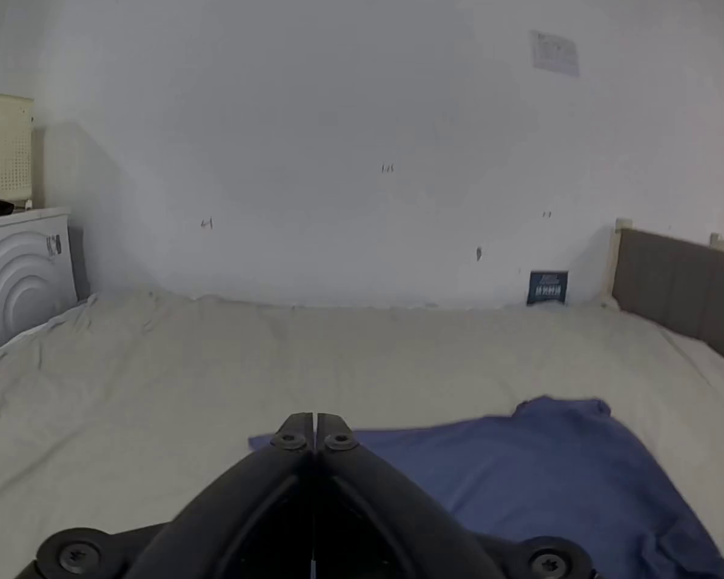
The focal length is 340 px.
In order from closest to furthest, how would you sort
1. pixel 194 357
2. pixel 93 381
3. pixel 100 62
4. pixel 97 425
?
pixel 97 425 < pixel 93 381 < pixel 194 357 < pixel 100 62

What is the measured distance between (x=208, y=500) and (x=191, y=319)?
0.967 m

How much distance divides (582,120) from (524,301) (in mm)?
748

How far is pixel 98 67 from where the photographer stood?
3.083 feet

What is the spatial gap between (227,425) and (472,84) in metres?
1.239

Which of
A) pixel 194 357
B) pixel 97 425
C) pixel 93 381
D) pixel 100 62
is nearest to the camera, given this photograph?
pixel 97 425

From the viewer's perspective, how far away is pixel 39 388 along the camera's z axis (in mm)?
465

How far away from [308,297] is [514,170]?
87.7 centimetres

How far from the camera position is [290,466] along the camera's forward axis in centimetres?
7.9

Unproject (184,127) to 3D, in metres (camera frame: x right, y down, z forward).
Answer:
(-0.633, -0.586, 1.044)

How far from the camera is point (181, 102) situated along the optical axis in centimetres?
101.6

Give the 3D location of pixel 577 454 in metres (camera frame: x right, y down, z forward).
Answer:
(0.340, 0.258, 0.438)

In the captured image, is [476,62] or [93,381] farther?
[476,62]

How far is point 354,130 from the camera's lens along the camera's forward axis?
107.5 cm

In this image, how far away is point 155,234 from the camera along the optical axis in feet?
3.779

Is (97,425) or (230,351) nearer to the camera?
(97,425)

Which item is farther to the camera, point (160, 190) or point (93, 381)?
point (160, 190)

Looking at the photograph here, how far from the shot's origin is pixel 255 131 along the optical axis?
1.062 metres

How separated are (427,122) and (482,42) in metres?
0.398

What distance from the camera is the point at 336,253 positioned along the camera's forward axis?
1.187 meters

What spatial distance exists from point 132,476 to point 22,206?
1369 millimetres

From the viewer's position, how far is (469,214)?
1.165m

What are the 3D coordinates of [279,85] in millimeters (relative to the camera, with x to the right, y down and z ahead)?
(-267, -699, 1019)
